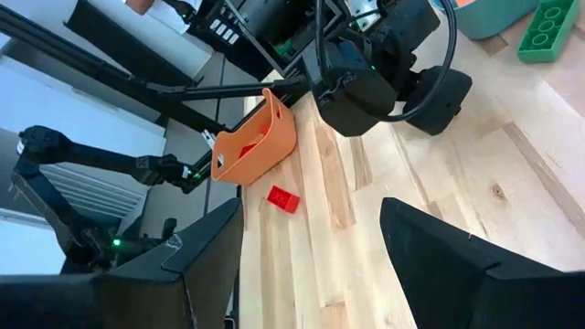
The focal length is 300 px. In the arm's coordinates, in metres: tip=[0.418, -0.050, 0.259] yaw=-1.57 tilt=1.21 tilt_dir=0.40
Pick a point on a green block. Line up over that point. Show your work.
Green block: pixel (547, 54)
Going straight down, the gripper lands at: (529, 318)
Offset right in the picture ≈ 0.124 m
Offset up in the picture ≈ 0.226 m
Picture right, in the arm's axes = (cos(yaw), sin(yaw)) = (cos(-1.57), sin(-1.57)) = (0.001, -1.000)
Picture up, in the arm's axes = (-sin(yaw), cos(yaw)) = (1.000, 0.001)
Move = offset right · picture right + offset up · picture up = 0.124 · (0.001, -1.000) + 0.226 · (1.000, 0.001) = (0.226, -0.124) m
Goal = tip + move = (0.418, -0.050) + (0.226, -0.124) = (0.644, -0.174) m
Length of the move = √(0.226² + (-0.124)²) = 0.258 m
Already lined up (within 0.02 m)? 0.258 ≥ 0.02, so no
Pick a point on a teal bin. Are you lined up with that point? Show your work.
Teal bin: pixel (486, 16)
Going straight down, the gripper lands at: (529, 318)
Offset right in the picture ≈ 0.103 m (measured parallel to the ground, though from here the point appears left of the landing spot)
Offset up in the picture ≈ 0.293 m
Picture right, in the arm's axes = (cos(yaw), sin(yaw)) = (cos(-1.57), sin(-1.57)) = (0.001, -1.000)
Picture up, in the arm's axes = (-sin(yaw), cos(yaw)) = (1.000, 0.001)
Move = offset right · picture right + offset up · picture up = 0.103 · (0.001, -1.000) + 0.293 · (1.000, 0.001) = (0.293, -0.103) m
Goal = tip + move = (0.418, -0.050) + (0.293, -0.103) = (0.711, -0.153) m
Length of the move = √(0.293² + (-0.103)²) = 0.311 m
Lined up (within 0.02 m)? 0.311 ≥ 0.02, so no
